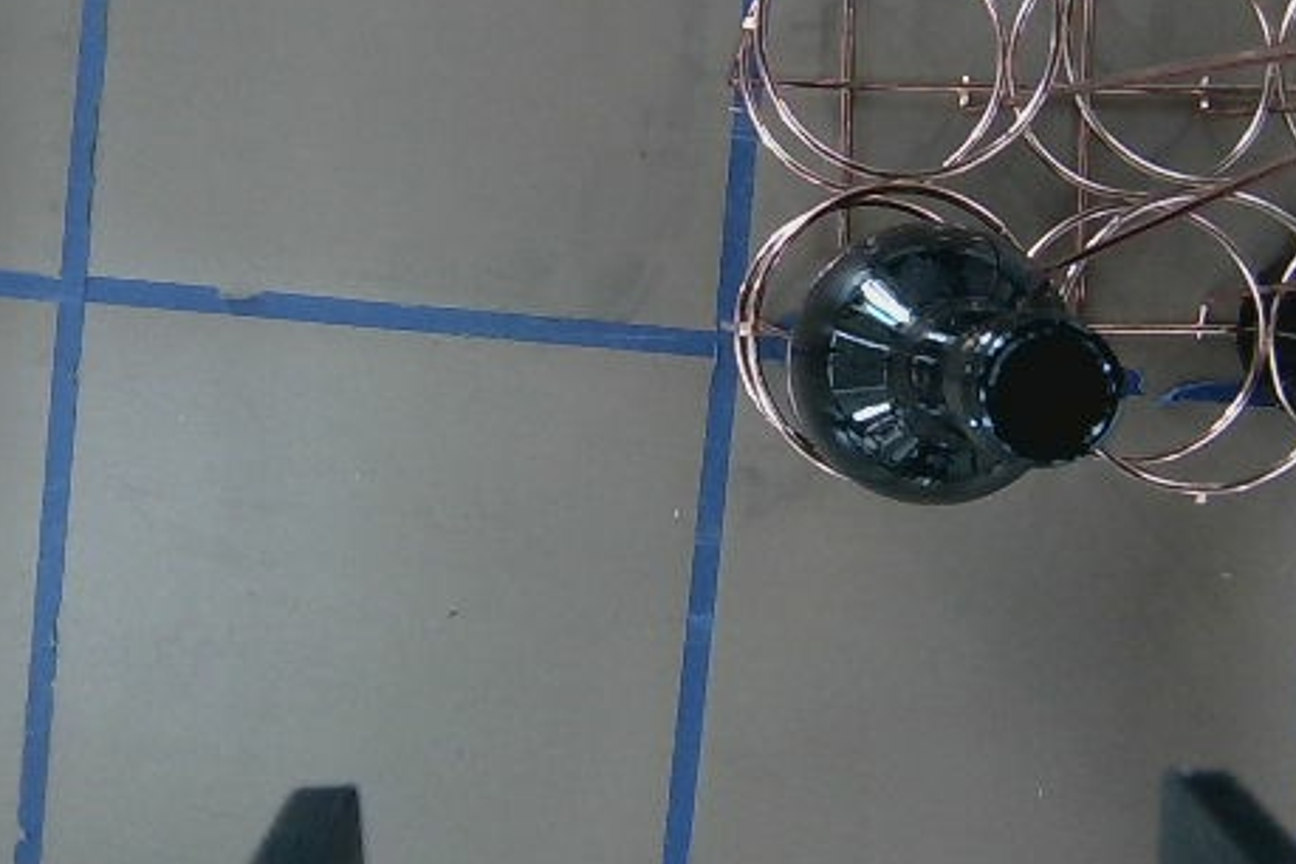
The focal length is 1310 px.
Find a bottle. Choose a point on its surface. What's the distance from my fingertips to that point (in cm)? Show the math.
Where the fingertips would meet: at (754, 807), depth ~ 16.0 cm
Bottle: at (947, 374), depth ~ 26.5 cm
Forward = object depth - fingertip depth = 26.5 - 16.0 = 10.5 cm
Right of the fingertips ~ 4.6 cm
Down from the fingertips ~ -4.8 cm
Total distance = sqrt(forward**2 + right**2 + down**2) = sqrt(10.5**2 + 4.6**2 + (-4.8)**2) = 12.4 cm
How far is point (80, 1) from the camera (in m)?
0.481
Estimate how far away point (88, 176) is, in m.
0.484
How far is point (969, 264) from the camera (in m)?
0.319
